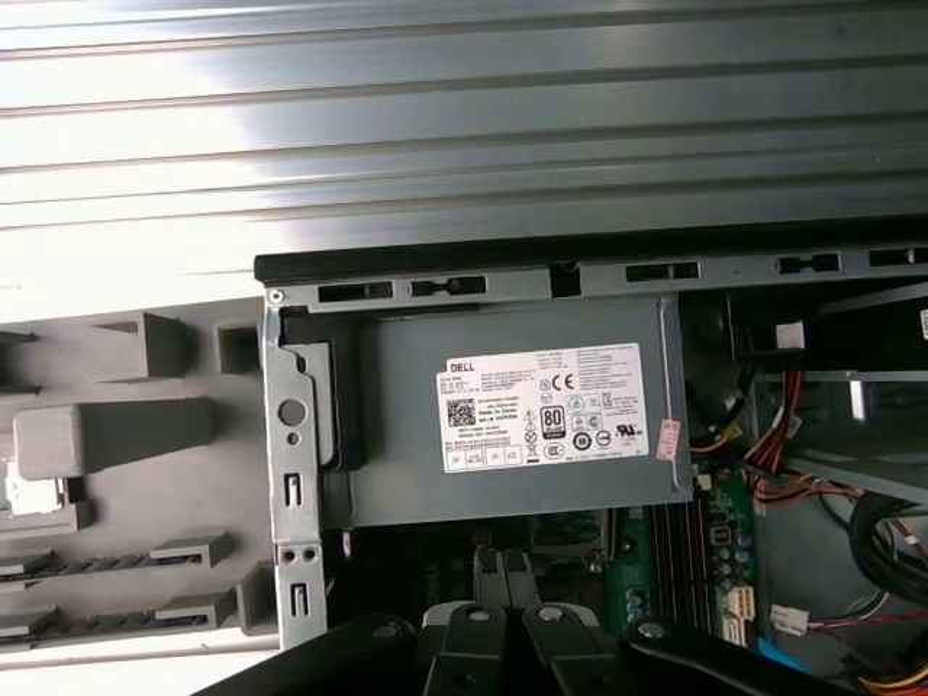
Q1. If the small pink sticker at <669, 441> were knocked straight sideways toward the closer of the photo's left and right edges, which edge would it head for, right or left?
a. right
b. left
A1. a.

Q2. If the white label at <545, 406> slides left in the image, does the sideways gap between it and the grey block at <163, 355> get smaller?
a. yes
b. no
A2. a.

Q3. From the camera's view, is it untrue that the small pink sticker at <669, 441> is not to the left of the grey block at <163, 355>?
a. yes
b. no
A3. b.

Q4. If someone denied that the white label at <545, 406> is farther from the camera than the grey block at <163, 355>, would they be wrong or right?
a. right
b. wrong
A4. a.

